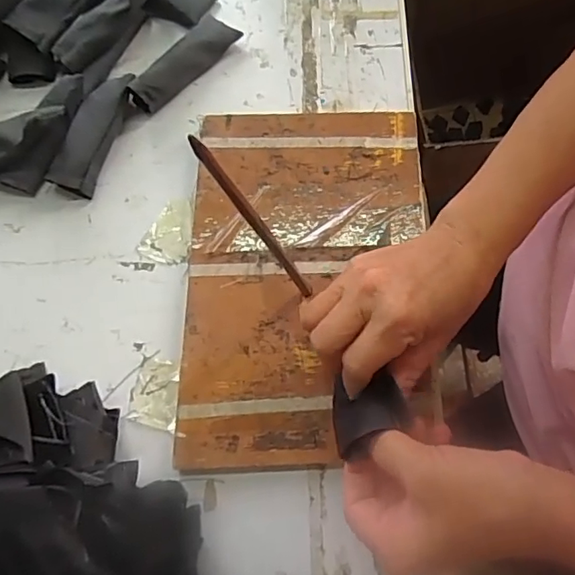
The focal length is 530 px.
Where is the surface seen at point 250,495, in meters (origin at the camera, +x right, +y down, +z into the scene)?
(-0.021, 0.140, 0.383)

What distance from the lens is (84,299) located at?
0.44 metres

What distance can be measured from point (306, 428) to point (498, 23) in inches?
34.79

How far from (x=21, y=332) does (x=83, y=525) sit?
165 mm

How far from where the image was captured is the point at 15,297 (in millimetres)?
449

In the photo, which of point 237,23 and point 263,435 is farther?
point 237,23

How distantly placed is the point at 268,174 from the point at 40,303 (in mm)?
199

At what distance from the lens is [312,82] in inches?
18.07

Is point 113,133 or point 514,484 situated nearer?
point 514,484

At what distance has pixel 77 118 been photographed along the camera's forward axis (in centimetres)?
45.8

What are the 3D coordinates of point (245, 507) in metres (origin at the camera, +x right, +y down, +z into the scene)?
(-0.024, 0.147, 0.382)

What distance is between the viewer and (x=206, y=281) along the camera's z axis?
1.352 ft

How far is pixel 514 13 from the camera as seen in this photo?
0.88m

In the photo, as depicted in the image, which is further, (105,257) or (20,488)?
(105,257)

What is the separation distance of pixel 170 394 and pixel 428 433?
197 millimetres

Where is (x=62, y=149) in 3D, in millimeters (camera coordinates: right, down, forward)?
(-176, -113, 454)

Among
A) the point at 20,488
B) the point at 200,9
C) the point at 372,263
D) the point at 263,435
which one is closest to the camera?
the point at 372,263

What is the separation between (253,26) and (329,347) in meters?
0.34

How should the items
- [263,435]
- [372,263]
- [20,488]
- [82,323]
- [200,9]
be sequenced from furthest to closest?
[200,9], [82,323], [263,435], [20,488], [372,263]

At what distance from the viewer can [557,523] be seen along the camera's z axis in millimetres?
223

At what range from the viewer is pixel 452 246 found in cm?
29.0

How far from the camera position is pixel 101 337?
0.43 m

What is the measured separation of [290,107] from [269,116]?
2.9 cm
